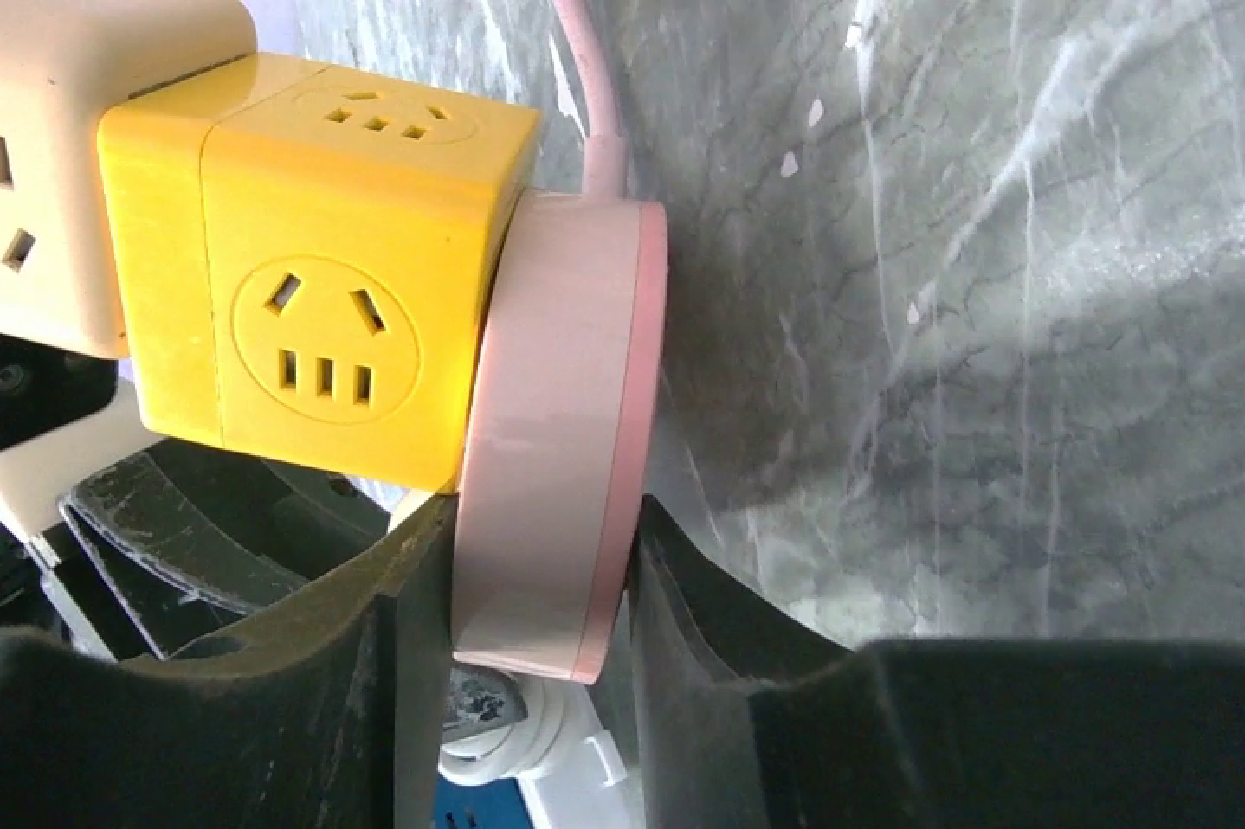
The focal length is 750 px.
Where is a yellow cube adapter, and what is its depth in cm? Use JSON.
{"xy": [314, 182], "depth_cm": 10.3}
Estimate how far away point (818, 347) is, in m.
0.139
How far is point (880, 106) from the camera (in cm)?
11.1
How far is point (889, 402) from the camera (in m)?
0.126
